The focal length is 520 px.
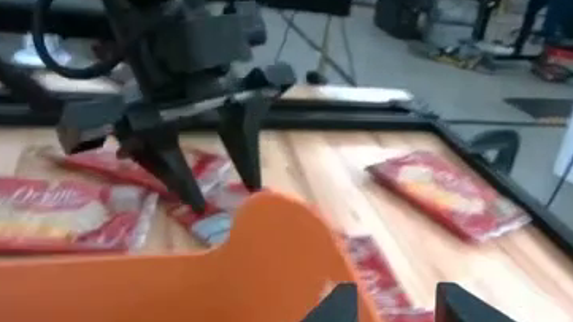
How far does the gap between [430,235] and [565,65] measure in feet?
15.511

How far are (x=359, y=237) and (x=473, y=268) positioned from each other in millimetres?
115

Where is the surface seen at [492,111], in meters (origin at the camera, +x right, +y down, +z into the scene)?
(1.461, -0.350, 3.514)

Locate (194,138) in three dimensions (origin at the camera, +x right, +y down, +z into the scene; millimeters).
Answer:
(-108, -25, 646)

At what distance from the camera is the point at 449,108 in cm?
345.6

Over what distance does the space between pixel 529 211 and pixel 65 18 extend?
767mm

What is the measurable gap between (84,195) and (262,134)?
256 mm

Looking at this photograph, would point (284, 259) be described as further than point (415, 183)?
No

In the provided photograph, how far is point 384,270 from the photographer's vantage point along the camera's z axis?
434mm

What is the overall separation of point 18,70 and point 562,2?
493.7 cm

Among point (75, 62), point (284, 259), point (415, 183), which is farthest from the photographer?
point (75, 62)

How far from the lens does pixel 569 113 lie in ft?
12.258

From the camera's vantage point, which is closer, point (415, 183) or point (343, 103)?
point (415, 183)

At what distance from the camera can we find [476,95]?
3796 mm

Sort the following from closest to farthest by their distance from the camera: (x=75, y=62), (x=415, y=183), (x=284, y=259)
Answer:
(x=284, y=259), (x=415, y=183), (x=75, y=62)

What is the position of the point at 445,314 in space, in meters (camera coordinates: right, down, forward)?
(0.029, 0.028, 0.090)

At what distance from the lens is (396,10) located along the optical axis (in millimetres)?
5040

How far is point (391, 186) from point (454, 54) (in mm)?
4383

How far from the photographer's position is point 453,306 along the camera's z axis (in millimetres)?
87

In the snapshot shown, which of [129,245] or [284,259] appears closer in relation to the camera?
[284,259]

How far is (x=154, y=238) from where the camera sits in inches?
18.28

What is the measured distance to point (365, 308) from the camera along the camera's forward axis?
23.6cm

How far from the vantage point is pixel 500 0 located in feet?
14.949
